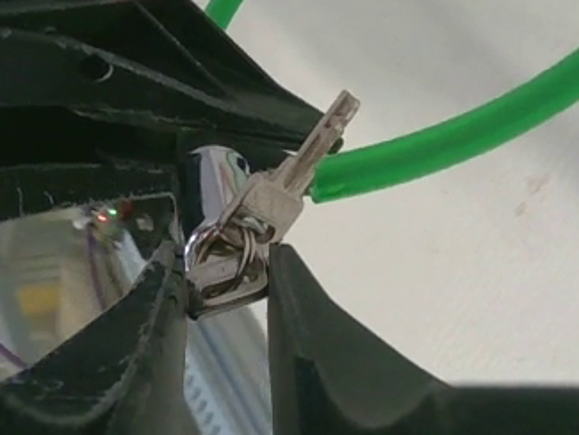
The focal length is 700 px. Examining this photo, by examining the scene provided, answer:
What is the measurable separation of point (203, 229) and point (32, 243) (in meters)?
0.954

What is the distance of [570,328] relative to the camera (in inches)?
11.69

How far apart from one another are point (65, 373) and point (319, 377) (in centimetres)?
2.9

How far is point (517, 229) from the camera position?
31.3 centimetres

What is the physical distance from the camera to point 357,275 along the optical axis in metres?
0.392

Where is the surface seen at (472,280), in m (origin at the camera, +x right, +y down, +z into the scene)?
(0.085, 0.029, 0.333)

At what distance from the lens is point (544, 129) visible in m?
0.299

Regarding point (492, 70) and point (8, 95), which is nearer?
point (8, 95)

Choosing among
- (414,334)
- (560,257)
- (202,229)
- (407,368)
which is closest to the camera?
(407,368)

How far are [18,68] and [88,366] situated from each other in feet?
0.401

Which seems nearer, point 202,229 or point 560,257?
point 202,229

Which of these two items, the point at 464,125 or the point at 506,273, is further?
the point at 506,273

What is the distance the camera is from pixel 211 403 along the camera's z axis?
0.525 m

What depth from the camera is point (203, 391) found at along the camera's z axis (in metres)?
0.531

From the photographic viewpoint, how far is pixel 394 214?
1.206ft

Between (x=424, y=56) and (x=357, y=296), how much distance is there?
136mm

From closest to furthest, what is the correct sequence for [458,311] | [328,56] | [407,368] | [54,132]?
[407,368], [54,132], [458,311], [328,56]

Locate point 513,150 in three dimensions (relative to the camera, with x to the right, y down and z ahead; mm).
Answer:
(98, -30, 311)

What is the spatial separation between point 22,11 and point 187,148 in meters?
0.062

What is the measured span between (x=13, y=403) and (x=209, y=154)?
15.2 cm

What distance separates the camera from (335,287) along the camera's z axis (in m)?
0.405

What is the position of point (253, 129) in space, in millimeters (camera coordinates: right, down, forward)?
(-11, -27, 211)

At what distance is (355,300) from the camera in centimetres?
39.4
